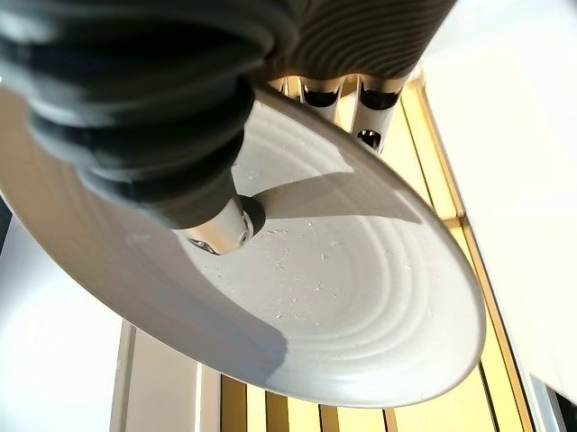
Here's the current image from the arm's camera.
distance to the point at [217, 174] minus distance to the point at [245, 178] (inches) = -1.9
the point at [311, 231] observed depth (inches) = 5.2
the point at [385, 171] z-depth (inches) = 3.1
